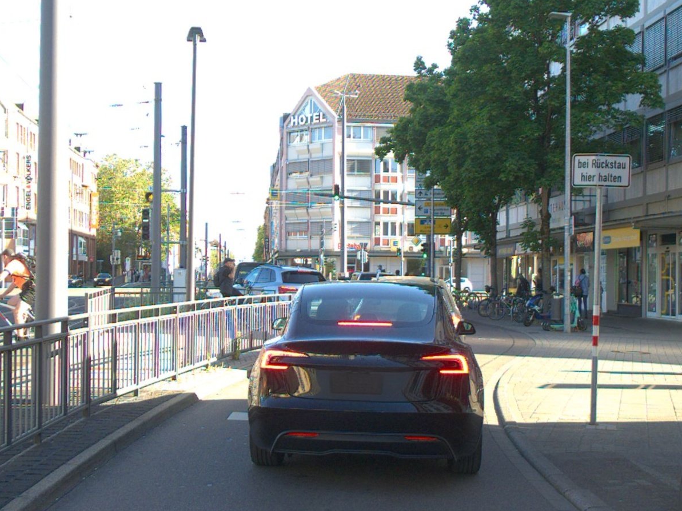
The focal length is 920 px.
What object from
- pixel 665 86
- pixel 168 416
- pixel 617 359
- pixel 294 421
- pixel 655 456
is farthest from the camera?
pixel 665 86

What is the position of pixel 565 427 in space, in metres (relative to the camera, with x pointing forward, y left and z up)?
(9.32, -2.24, -1.64)

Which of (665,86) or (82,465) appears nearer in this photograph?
(82,465)

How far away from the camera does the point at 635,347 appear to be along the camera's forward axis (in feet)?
65.7

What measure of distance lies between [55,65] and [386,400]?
17.6ft

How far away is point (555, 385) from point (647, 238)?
867 inches

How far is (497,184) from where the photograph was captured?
112ft

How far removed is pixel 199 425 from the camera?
29.7ft

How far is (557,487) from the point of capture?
6.79m

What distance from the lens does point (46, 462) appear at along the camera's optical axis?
659 cm

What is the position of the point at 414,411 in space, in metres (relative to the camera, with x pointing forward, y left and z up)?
(6.60, -0.52, -1.07)

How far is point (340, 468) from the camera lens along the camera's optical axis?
276 inches

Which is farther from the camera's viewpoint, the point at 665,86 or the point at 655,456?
the point at 665,86

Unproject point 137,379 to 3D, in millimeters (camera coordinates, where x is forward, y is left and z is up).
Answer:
(10037, 2235, -1301)

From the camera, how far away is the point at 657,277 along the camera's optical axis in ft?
106

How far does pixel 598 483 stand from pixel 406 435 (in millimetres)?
1552

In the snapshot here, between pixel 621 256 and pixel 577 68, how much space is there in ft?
33.4

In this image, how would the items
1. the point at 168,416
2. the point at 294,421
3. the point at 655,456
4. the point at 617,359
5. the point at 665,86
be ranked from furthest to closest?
the point at 665,86 > the point at 617,359 > the point at 168,416 > the point at 655,456 > the point at 294,421

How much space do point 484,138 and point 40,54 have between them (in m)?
19.6

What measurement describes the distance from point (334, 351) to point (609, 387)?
712 cm

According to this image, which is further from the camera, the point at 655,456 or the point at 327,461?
the point at 655,456

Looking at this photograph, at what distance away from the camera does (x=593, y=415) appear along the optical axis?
993 cm

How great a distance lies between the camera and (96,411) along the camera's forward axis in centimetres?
903
